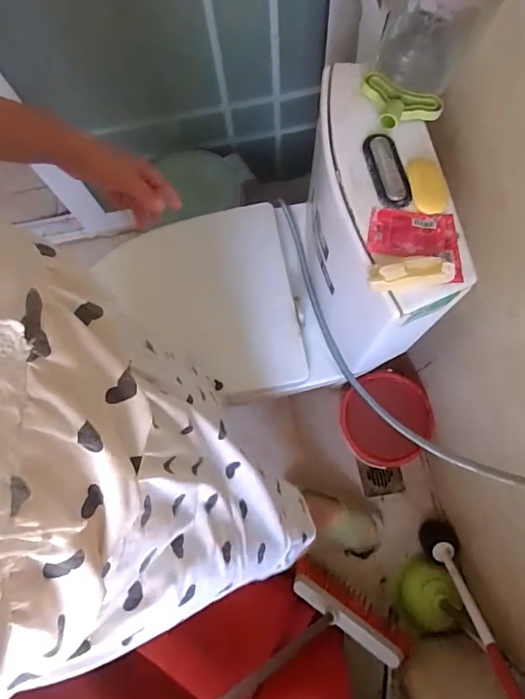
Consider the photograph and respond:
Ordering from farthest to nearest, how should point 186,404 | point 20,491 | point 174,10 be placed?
1. point 174,10
2. point 186,404
3. point 20,491

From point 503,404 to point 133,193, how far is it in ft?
2.307

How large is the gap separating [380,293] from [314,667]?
860 millimetres

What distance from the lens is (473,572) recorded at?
106.2cm

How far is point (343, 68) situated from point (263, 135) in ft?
1.976

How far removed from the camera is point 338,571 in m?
1.229

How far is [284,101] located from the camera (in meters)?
1.063

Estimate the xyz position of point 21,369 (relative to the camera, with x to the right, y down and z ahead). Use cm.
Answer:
(-11.3, 0.8, 22.4)

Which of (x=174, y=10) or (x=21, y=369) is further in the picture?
(x=174, y=10)

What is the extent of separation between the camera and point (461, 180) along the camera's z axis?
2.219 feet

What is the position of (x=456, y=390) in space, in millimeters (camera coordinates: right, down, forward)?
(422, 84, 1014)

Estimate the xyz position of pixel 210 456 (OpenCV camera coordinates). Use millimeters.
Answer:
(-61, 125, 568)

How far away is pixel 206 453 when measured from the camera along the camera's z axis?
0.560m

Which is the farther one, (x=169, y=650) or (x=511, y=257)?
(x=169, y=650)

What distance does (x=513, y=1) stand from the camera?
48.6 centimetres

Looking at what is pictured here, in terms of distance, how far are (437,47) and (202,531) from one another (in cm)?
65.8

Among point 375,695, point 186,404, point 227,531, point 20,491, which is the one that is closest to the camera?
point 20,491

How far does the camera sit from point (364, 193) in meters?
0.562

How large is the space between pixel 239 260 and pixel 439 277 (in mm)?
482

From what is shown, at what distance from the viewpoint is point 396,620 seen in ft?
3.998

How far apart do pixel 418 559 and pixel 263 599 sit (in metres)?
0.408

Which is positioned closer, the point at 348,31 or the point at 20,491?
the point at 20,491

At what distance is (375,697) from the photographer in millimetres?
1186
